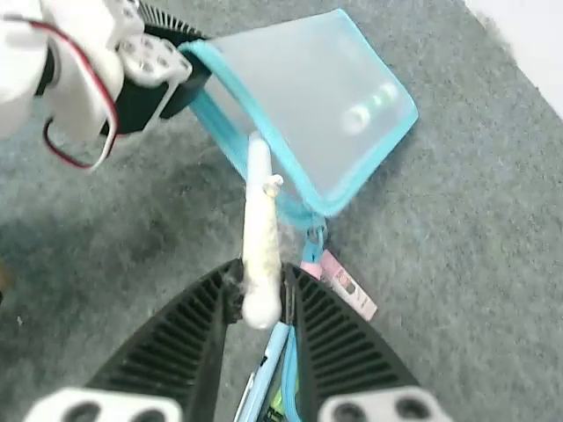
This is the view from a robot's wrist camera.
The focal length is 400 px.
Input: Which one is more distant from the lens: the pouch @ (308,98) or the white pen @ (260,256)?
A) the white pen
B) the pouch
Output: B
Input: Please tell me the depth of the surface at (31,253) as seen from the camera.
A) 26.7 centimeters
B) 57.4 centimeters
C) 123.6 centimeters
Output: A
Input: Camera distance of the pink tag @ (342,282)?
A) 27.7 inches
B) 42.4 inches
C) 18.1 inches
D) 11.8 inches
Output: D
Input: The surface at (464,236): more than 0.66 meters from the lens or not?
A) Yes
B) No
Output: B
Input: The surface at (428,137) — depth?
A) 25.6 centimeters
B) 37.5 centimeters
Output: B
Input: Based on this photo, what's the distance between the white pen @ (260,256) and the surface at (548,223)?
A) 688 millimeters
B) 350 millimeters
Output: B
